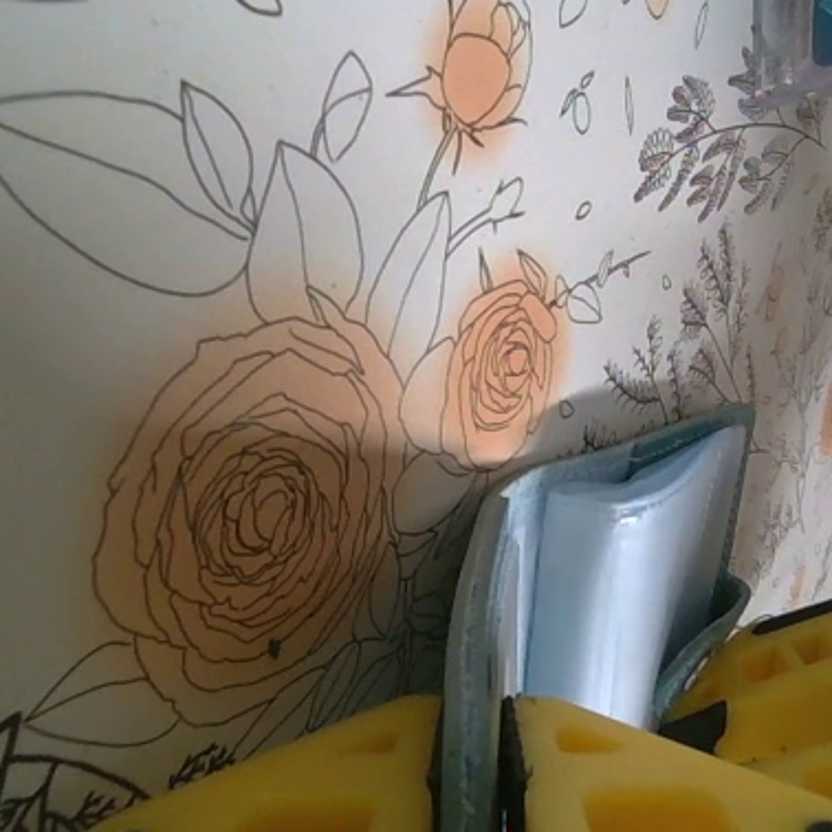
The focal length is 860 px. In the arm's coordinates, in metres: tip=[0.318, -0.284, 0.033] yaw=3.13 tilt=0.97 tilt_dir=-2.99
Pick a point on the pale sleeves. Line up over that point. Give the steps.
Pale sleeves: at (617, 575)
Going straight down, the gripper lands at: (357, 682)
Gap right in the picture ≈ 0.047 m
Gap up in the picture ≈ -0.003 m
Picture right, in the arm's axes = (cos(yaw), sin(yaw)) = (cos(3.13), sin(3.13)) = (-1.000, 0.012)
Picture up, in the arm's axes = (-sin(yaw), cos(yaw)) = (-0.012, -1.000)
Move = gap right · picture right + gap up · picture up = 0.047 · (-1.000, 0.012) + (-0.003) · (-0.012, -1.000) = (-0.047, 0.004) m
Goal = tip + move = (0.318, -0.284) + (-0.047, 0.004) = (0.271, -0.280) m
Distance to move = √((-0.047)² + 0.004²) = 0.047 m
Already lined up (within 0.02 m)? 0.047 ≥ 0.02, so no
